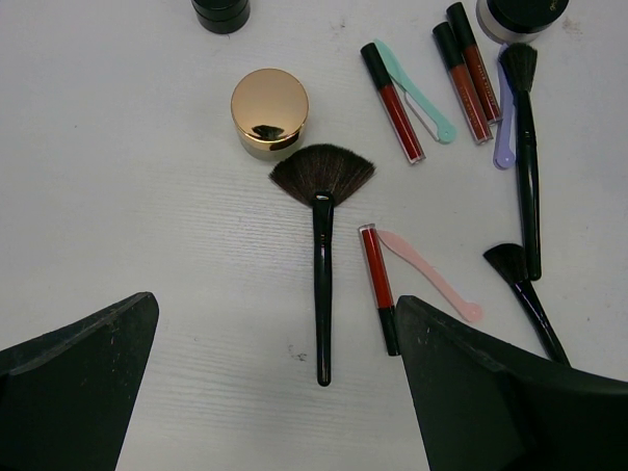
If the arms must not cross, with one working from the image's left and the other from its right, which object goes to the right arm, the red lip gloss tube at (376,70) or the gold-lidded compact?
The red lip gloss tube
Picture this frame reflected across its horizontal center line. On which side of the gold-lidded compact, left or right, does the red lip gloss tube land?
Right
